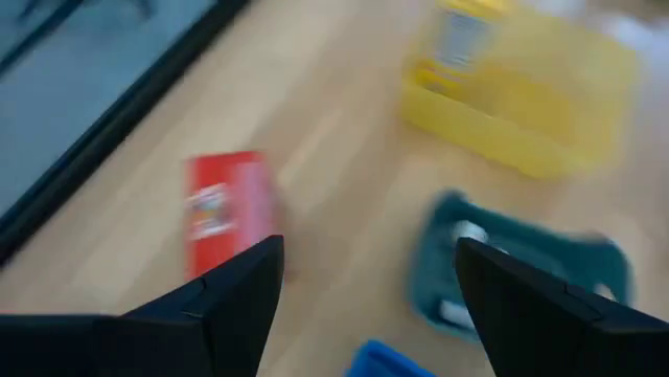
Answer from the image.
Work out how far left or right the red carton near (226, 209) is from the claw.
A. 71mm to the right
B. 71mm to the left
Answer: B.
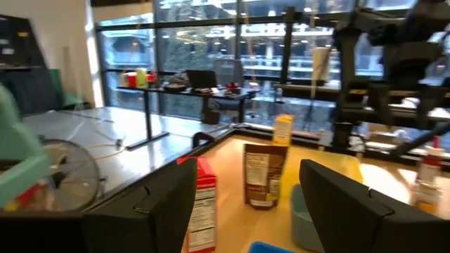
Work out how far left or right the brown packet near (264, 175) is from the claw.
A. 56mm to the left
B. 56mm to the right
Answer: B.
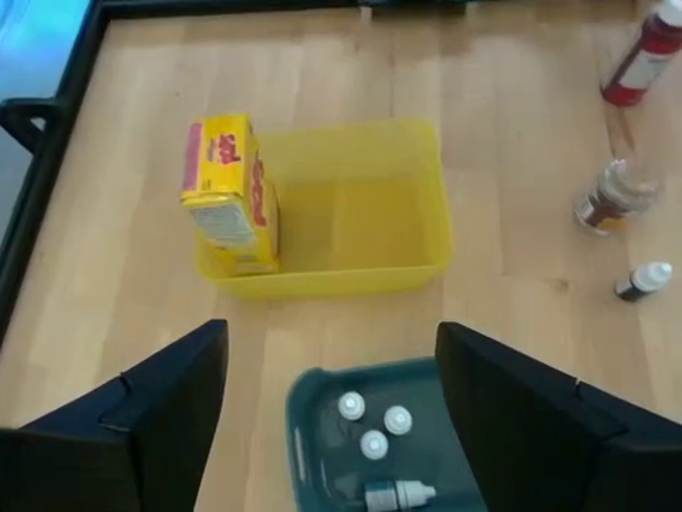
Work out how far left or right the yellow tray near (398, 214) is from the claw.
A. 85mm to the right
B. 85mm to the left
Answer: A.
